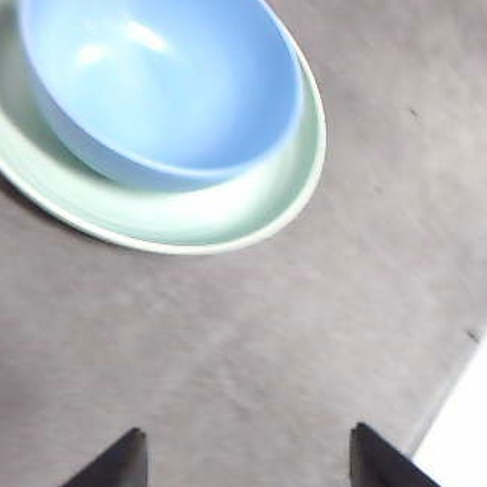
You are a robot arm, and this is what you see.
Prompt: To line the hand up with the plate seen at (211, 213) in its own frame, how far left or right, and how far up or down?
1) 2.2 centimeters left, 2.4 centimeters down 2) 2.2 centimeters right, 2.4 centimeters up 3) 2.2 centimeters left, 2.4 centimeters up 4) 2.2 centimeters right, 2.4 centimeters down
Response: 1)

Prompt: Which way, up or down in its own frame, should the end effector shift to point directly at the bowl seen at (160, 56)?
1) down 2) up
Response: 2)

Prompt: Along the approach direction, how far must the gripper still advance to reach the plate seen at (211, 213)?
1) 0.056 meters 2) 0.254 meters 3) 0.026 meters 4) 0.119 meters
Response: 2)

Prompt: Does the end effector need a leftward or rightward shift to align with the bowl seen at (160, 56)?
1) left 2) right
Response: 1)

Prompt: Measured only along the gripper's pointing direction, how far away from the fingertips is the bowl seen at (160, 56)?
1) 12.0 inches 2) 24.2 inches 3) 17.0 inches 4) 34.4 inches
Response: 1)

